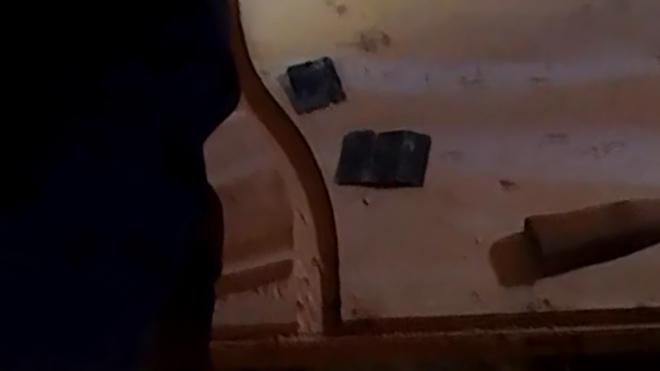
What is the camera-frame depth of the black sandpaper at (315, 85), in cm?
90.6
